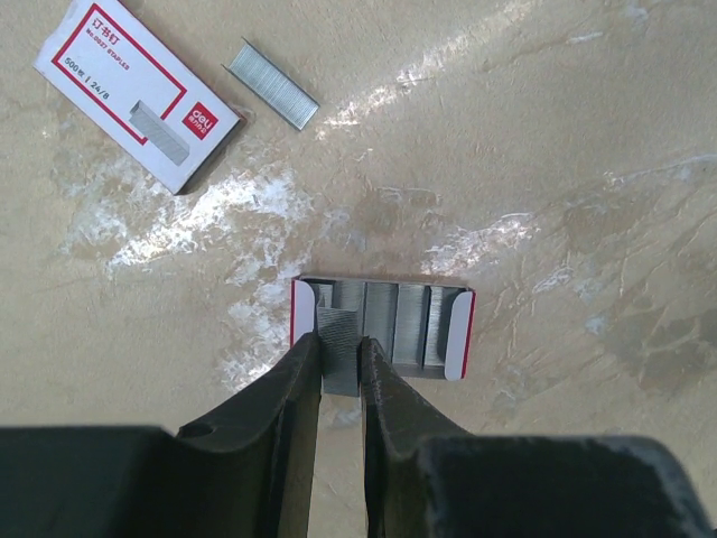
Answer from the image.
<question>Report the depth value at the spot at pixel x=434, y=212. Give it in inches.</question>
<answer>The spot at pixel x=434, y=212 appears at a camera distance of 6.9 inches.</answer>
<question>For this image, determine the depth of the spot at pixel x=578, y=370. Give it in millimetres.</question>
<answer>The range from the camera to the spot at pixel x=578, y=370 is 188 millimetres.</answer>
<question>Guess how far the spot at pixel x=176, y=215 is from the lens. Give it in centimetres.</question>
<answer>From where the picture was taken, the spot at pixel x=176, y=215 is about 17.9 centimetres away.</answer>
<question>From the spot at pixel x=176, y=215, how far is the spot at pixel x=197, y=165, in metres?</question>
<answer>As the crow flies, the spot at pixel x=176, y=215 to the spot at pixel x=197, y=165 is 0.027 metres.</answer>
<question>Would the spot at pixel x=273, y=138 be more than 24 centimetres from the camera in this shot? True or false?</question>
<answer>False.</answer>
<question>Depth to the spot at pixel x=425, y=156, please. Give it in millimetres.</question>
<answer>From the viewpoint of this photo, the spot at pixel x=425, y=156 is 170 millimetres away.</answer>
